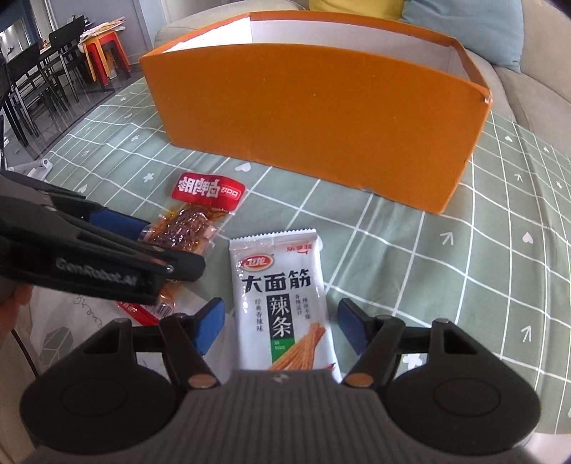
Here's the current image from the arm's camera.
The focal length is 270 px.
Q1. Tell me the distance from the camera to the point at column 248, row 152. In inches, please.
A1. Roughly 9.5 inches.

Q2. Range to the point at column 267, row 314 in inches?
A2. It's about 6.2 inches away.

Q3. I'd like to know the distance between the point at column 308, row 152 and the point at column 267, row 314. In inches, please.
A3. About 5.2 inches apart.

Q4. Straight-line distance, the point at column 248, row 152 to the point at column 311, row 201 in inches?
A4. About 3.1 inches, straight-line.

